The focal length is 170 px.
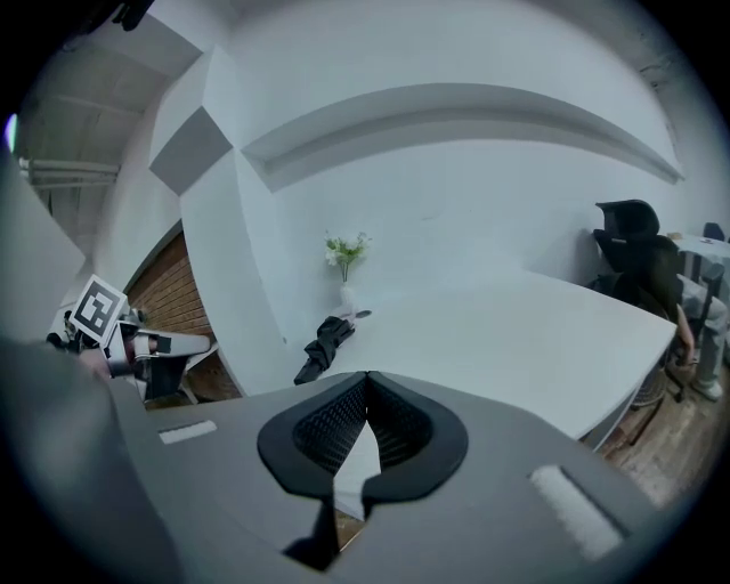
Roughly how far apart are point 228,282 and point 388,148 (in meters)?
0.778

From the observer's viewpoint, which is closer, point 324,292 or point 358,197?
point 358,197

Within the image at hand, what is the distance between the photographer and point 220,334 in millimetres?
617

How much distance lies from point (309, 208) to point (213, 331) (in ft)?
2.291

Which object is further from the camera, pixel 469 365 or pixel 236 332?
pixel 236 332

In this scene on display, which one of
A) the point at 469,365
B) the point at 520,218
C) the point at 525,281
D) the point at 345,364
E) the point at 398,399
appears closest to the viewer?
the point at 398,399

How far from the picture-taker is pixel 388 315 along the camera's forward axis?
1.795ft

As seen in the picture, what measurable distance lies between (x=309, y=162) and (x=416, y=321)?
71.4cm

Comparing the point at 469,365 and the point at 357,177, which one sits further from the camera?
the point at 357,177

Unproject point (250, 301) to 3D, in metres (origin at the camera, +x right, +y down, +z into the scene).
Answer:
(-0.411, 0.047, 0.543)

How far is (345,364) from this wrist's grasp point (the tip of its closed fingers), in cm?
27.1

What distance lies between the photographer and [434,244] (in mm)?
603

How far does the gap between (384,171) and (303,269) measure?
50.0cm

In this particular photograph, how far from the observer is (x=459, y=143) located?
496 millimetres

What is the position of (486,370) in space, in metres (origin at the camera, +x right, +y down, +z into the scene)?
(0.194, 0.132, 0.229)

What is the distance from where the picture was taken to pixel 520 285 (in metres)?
0.462

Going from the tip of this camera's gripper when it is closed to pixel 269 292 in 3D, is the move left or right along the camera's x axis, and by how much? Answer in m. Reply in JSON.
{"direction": "left", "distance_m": 0.324}

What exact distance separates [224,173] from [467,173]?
2.941ft

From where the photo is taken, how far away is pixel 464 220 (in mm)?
566

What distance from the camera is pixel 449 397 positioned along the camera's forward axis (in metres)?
0.071

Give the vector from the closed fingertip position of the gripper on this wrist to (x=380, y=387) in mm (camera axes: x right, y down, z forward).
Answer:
(15, 1, -20)

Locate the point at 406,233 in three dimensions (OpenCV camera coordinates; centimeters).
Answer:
(14.9, -20.4, 60.8)

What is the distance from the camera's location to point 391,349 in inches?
14.42

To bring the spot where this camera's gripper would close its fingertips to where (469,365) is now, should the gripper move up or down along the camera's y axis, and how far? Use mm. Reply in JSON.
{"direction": "down", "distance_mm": 78}

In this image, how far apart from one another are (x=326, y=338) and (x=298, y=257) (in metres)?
0.438

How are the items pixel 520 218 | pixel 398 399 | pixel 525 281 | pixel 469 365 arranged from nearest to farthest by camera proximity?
pixel 398 399 < pixel 469 365 < pixel 525 281 < pixel 520 218

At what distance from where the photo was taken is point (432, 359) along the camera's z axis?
29.8 cm
